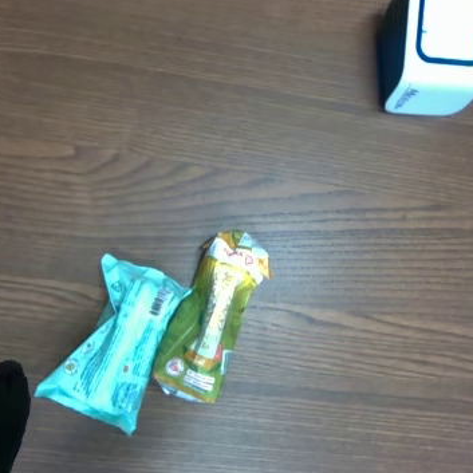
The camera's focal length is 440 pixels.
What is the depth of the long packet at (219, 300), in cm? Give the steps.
Physical size ~ 14.4 cm
Opposite edges: (178, 395), (249, 234)
Apparent size = sqrt((249 - 178)**2 + (395 - 234)**2) = 176 px
Distance = focal length * physical size / apparent size = 440 * 14.4 / 176 = 36.0 cm
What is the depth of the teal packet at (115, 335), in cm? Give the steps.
Physical size ~ 12.2 cm
Opposite edges: (84, 413), (144, 267)
Apparent size = sqrt((144 - 84)**2 + (413 - 267)**2) = 158 px
Distance = focal length * physical size / apparent size = 440 * 12.2 / 158 = 34.0 cm
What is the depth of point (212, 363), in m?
0.351
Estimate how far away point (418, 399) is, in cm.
41.0
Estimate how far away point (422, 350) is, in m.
0.420
